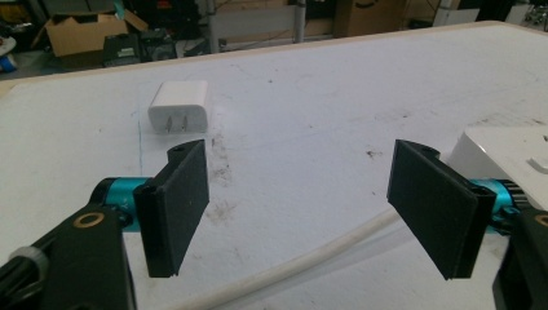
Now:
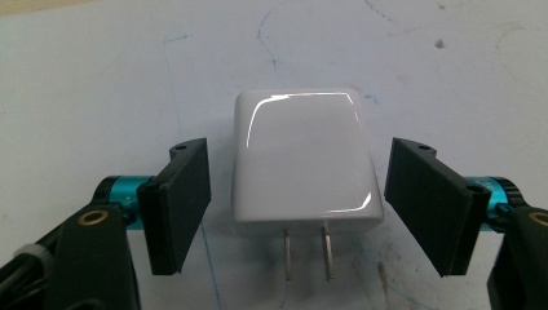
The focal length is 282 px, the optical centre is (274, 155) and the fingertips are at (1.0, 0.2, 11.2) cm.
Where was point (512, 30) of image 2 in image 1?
[305, 76]
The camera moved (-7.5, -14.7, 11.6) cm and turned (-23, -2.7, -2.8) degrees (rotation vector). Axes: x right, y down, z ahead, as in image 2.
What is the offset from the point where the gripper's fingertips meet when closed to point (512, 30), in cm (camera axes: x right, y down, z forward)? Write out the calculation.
In image 1: (305, 76)
Lens distortion: small
With the camera's turn undone = (305, 76) rotated by (23, 2.7, 2.8) degrees = (336, -69)
Parallax in x = 336 - 512 = -176 px
Pixels from centre = 336 - 274 = 62 px
Depth = (focal length · move right - pixels from centre · move ahead) / parallax = (282 · (-7.5) - 62 · 11.6) / (-176) = (-2115 - 719.2) / (-176) = -2834.2 / (-176) = 16.1 cm
Right of the camera = (x - centre x) · depth / focal length = (512 - 274) · 16.1 / 282 = 13.6 cm
Down from the camera = (y - centre y) · depth / focal length = (30 - 155) · 16.1 / 282 = -7.1 cm
Offset = (right, down, depth) - fingertips = (13.6, -7.1, 16.1) - (1.0, 0.2, 11.2) = (12.6, -7.3, 4.9) cm
Between the fingers? no
